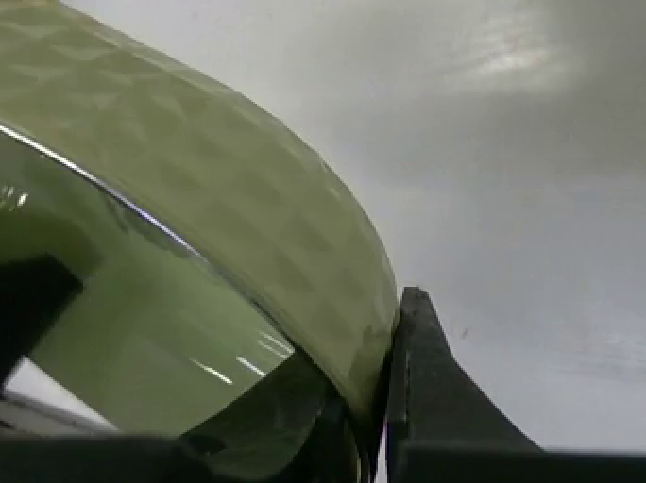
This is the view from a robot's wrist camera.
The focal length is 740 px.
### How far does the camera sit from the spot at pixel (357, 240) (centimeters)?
I'd estimate 11.5 cm.

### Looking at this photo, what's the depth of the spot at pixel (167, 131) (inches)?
Somewhere near 4.1 in.

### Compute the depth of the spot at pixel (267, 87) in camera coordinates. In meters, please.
Somewhere near 0.352 m.

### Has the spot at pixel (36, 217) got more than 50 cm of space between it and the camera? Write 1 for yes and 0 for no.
0

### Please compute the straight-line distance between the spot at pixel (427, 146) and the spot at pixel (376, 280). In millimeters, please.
The distance is about 188 mm.

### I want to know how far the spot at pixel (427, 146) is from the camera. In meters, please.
About 0.295 m from the camera.

